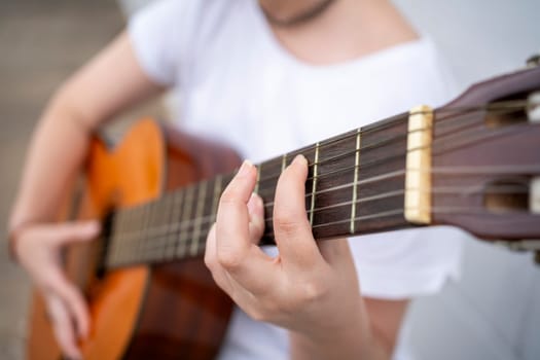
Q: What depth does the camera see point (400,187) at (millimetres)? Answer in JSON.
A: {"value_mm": 485}
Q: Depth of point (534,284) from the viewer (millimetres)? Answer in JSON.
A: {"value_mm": 673}
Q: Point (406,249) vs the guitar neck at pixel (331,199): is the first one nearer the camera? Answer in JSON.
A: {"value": false}
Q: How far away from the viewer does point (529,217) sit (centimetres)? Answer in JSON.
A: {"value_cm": 43.9}
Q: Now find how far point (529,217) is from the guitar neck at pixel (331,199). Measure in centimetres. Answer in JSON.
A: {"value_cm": 13.5}
